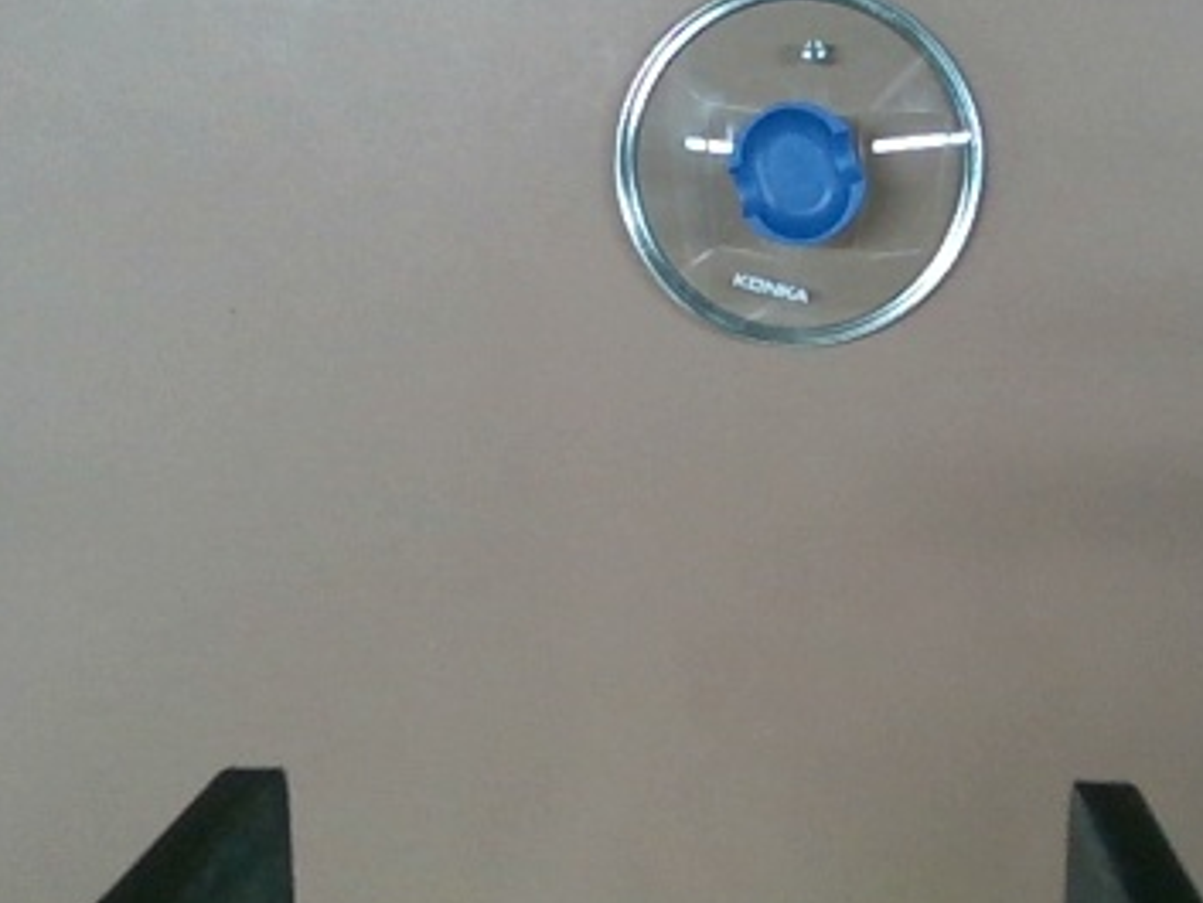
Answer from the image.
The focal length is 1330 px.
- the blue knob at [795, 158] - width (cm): 5.4
